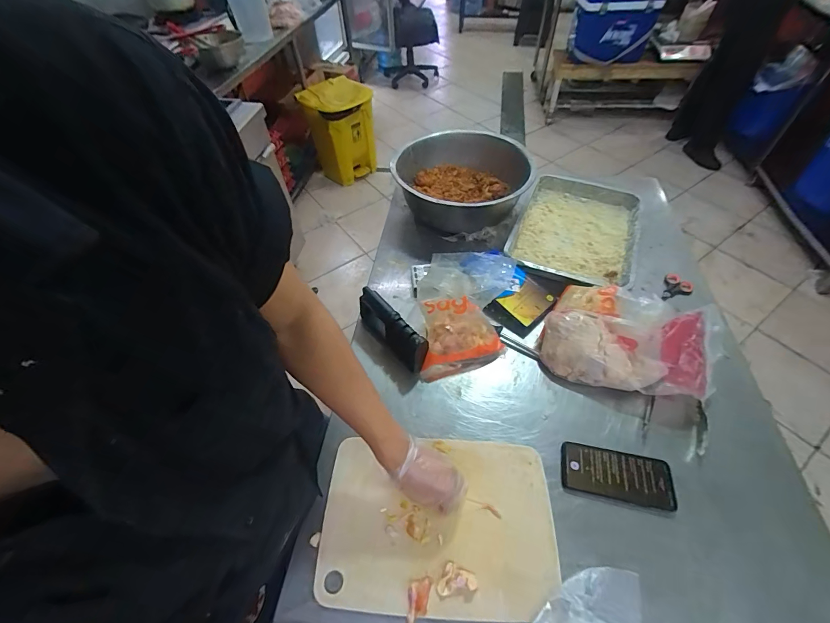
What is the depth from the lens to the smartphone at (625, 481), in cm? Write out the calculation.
Edge pixels: (560, 465), (674, 488)
Real size across the view: about 19.1 cm
Apparent size = sqrt((674 - 560)^2 + (488 - 465)^2) = 116 px
Focal length: about 360 px
Distance from the camera = focal length * real size / apparent size = 360 * 19.1 / 116 = 59.3 cm
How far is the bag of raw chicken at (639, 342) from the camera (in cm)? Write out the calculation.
Edge pixels: (544, 322), (716, 357)
Real size across the view: about 32.8 cm
Apparent size = sqrt((716 - 544)^2 + (357 - 322)^2) = 176 px
Distance from the camera = focal length * real size / apparent size = 360 * 32.8 / 176 = 67.1 cm
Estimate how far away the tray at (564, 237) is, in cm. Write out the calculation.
Edge pixels: (517, 219), (636, 244)
Real size across the view: about 31.5 cm
Apparent size = sqrt((636 - 517)^2 + (244 - 219)^2) = 122 px
Distance from the camera = focal length * real size / apparent size = 360 * 31.5 / 122 = 93.0 cm
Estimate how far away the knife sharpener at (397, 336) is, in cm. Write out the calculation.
Edge pixels: (359, 298), (424, 360)
Real size across the view: about 18.3 cm
Apparent size = sqrt((424 - 359)^2 + (360 - 298)^2) = 90 px
Distance from the camera = focal length * real size / apparent size = 360 * 18.3 / 90 = 73.2 cm
